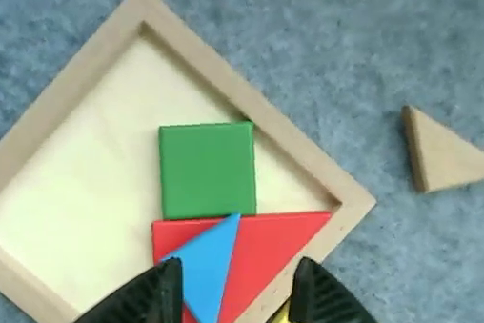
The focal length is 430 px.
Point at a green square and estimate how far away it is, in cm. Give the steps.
Location: (207, 164)
Endpoints: (160, 173), (253, 168)
Apparent size = √((253 − 160)² + (173 − 168)²) = 93 px
Actual size ≈ 3.5 cm
Depth = focal length × actual size ÷ apparent size = 430 × 3.5 ÷ 93 = 16.2 cm
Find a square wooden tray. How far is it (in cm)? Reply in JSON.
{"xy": [50, 218], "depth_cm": 16.9}
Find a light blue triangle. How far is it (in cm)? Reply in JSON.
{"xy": [205, 256], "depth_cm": 15.8}
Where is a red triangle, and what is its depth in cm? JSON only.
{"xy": [269, 238], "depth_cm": 16.2}
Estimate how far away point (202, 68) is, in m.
0.16
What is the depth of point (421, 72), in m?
0.17
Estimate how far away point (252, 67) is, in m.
0.17
